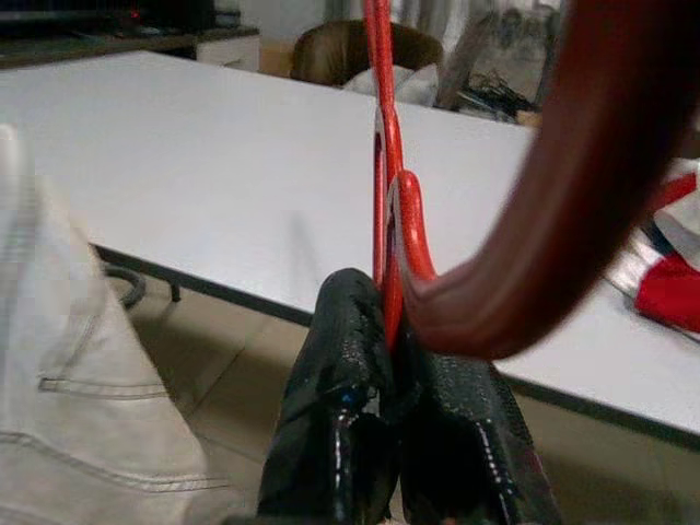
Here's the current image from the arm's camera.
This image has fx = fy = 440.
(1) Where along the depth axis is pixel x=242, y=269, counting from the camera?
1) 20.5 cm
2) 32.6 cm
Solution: 2
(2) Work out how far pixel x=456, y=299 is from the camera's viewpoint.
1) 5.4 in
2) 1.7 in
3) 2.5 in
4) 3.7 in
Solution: 3
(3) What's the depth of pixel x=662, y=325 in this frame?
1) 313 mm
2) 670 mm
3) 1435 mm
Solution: 1
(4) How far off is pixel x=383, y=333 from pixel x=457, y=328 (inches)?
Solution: 0.5 in
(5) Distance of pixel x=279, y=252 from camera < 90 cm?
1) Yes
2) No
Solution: 1
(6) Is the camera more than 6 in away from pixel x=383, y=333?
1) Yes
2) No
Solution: 2
